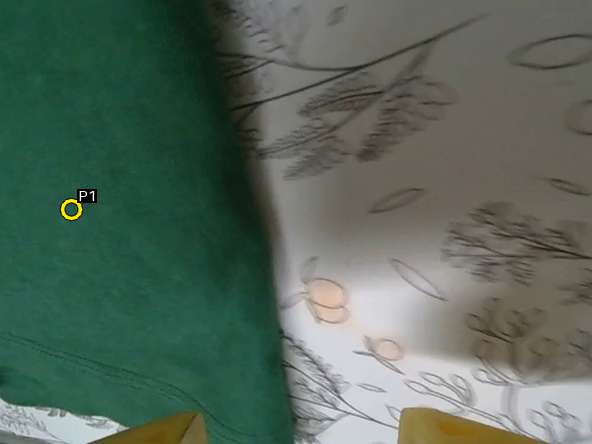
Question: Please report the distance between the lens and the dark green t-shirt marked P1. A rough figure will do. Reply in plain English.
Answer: The distance from the camera to the dark green t-shirt marked P1 is 112 mm.

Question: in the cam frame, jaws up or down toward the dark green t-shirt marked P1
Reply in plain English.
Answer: As shown by the wrist cam, the gripper reaches the dark green t-shirt marked P1 in aim by moving up.

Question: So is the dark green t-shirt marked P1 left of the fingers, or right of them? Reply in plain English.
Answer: Relative to the end effector, the dark green t-shirt marked P1 falls on the left.

